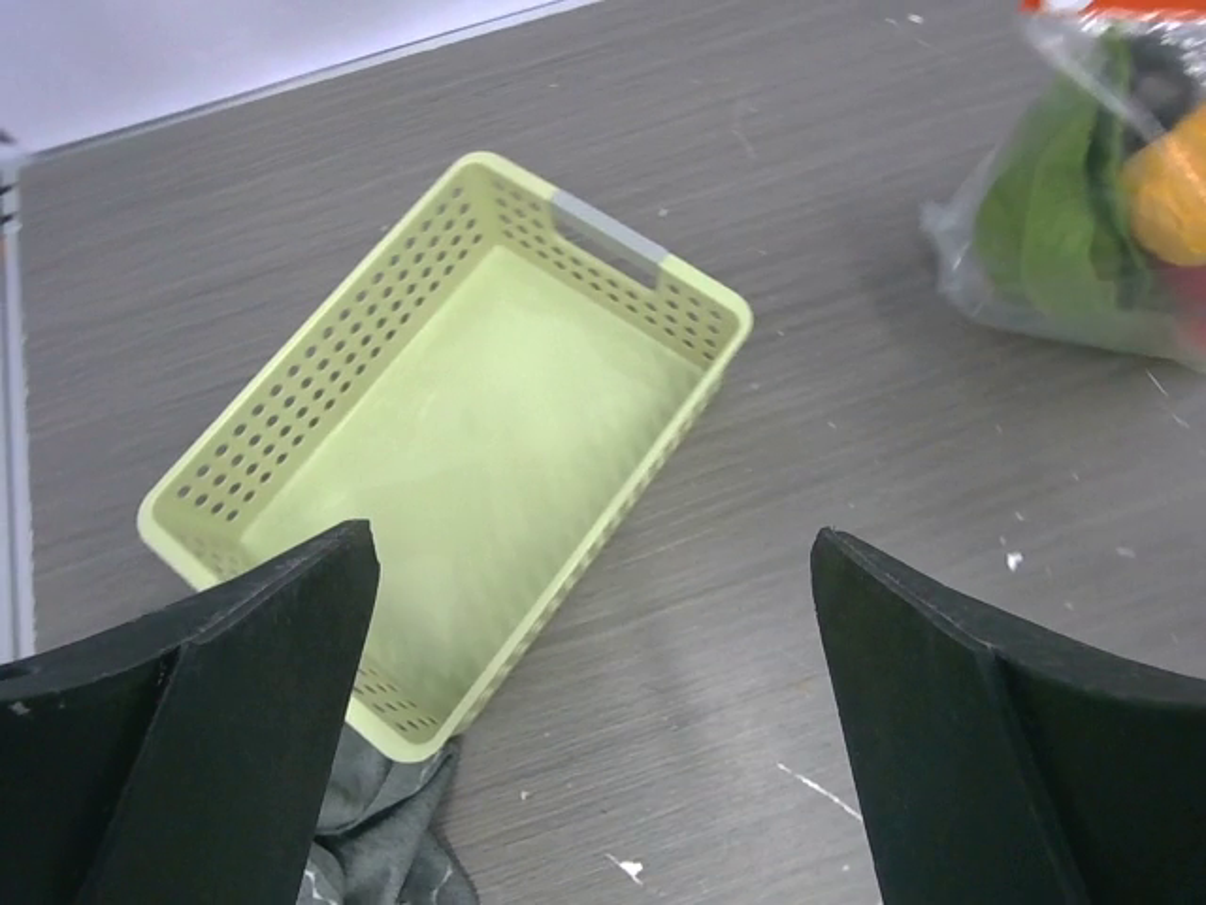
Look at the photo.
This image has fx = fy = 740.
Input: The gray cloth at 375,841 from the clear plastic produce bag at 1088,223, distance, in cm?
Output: Around 45.6 centimetres.
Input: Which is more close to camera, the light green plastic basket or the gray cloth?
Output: The gray cloth.
